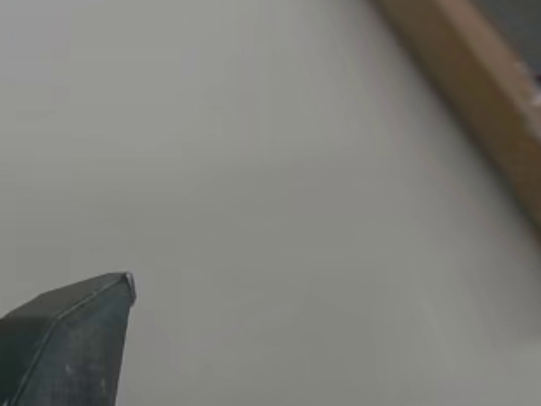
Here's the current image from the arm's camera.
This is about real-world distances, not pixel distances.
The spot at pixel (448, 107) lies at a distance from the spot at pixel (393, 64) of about 2.2 cm.
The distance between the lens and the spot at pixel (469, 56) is 18.4 cm.
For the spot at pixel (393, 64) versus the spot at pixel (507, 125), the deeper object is the spot at pixel (393, 64).
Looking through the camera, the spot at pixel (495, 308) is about 15.6 cm away.
